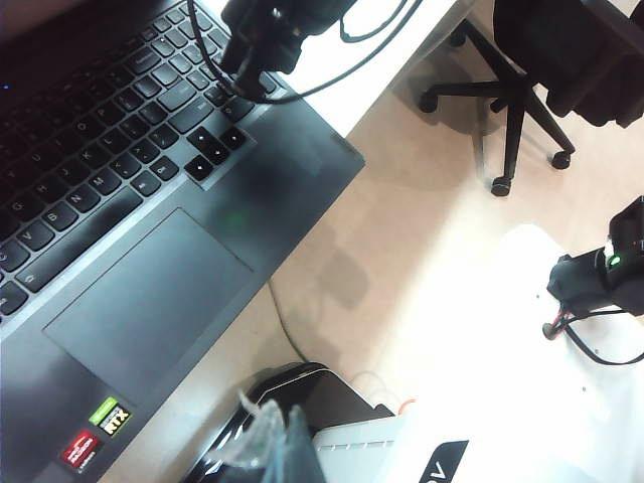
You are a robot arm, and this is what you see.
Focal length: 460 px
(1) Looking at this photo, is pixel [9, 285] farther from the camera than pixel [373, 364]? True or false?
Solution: False
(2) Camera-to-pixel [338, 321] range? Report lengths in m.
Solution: ~1.22 m
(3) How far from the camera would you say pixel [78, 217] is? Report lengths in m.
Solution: ~0.31 m
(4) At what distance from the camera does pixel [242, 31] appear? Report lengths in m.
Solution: ~0.29 m
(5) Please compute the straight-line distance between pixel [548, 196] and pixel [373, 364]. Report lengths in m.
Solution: ~1.00 m
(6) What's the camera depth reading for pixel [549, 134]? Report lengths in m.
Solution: ~1.75 m
